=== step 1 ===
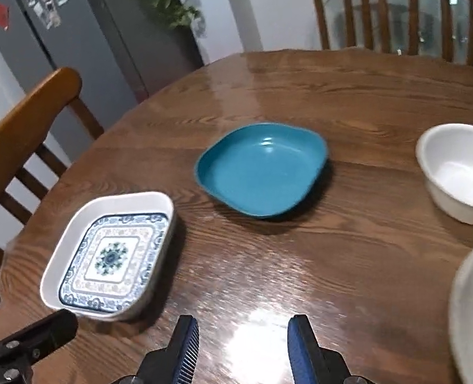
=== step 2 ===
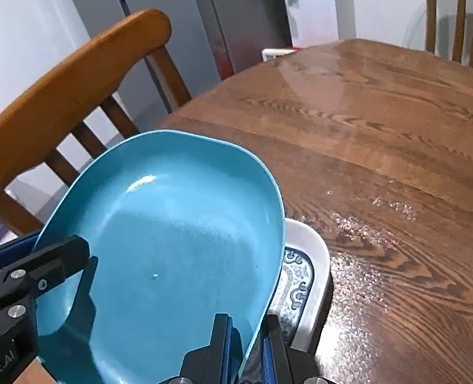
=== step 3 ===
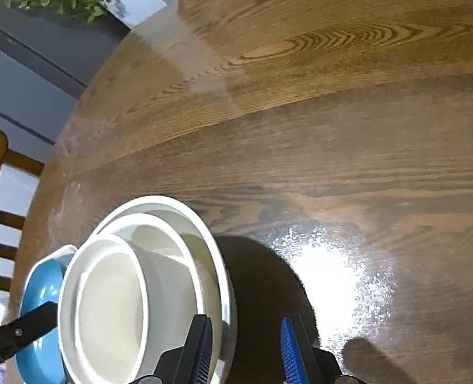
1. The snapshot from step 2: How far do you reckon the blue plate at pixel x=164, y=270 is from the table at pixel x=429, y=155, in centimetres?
28.9 centimeters
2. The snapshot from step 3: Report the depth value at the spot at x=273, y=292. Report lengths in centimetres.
17.6 centimeters
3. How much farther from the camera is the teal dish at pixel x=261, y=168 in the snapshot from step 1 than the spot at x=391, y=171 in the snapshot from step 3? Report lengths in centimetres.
19.1 centimeters
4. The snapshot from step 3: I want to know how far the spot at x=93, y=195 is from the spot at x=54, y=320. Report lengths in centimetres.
18.2 centimeters
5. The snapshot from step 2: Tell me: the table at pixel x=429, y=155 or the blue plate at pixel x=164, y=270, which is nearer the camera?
the blue plate
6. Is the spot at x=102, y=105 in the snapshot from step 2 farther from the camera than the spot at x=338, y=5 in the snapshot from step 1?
nope
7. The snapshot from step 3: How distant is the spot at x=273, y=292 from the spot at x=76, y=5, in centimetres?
134.8 centimeters
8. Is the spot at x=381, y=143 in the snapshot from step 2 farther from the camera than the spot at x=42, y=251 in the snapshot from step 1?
nope
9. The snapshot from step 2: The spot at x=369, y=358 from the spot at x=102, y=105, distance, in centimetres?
50.8 centimeters
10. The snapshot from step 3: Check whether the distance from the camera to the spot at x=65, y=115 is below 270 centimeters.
yep
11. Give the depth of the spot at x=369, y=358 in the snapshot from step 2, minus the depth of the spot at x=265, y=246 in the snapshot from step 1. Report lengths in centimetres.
-10.5 centimeters
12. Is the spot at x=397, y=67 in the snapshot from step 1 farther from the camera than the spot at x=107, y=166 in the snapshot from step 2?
yep
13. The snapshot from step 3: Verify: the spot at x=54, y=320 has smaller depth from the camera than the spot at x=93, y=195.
yep
